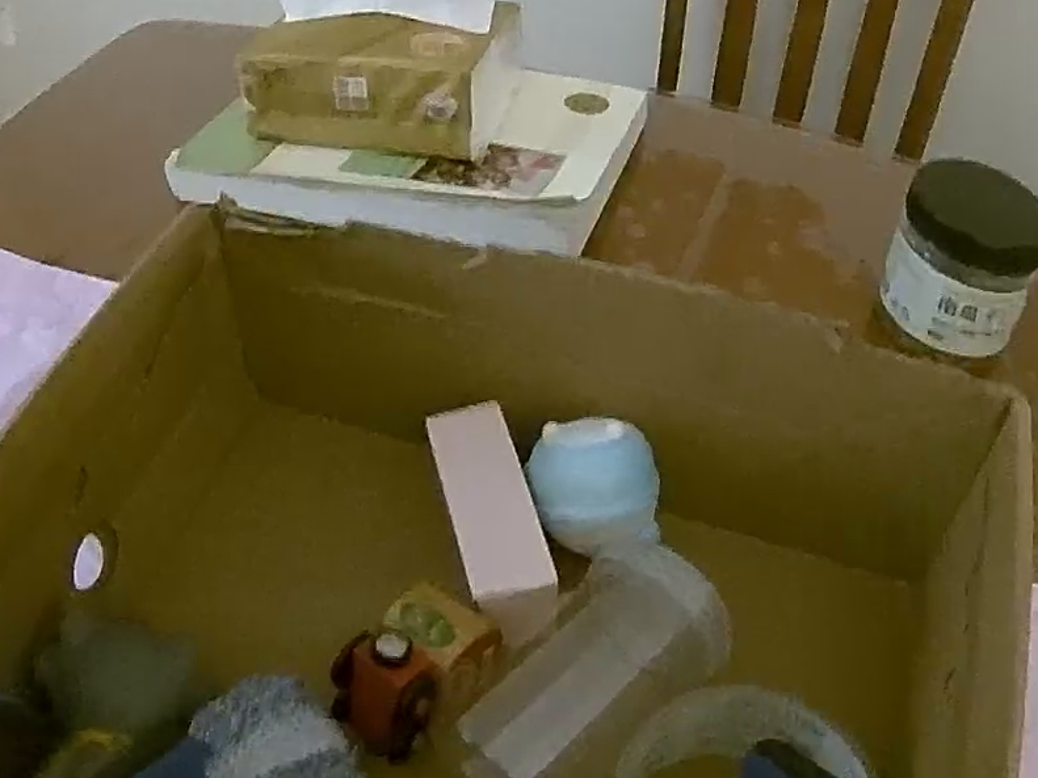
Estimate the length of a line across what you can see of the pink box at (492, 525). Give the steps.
Real span ≈ 2.8 cm
Edges: (455, 536), (536, 513)
Span in pixels = √((536 - 455)² + (536 - 513)²) = 84 px
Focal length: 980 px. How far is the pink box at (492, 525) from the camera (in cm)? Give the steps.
Depth = focal length × real span / span in pixels = 980 × 2.8 / 84 = 32.7 cm
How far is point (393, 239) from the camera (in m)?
0.322
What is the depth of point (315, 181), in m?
0.480
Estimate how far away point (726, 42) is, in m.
1.089
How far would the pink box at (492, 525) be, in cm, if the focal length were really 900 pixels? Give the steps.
Depth = focal length × real span / span in pixels = 900 × 2.8 / 84 = 30.0 cm
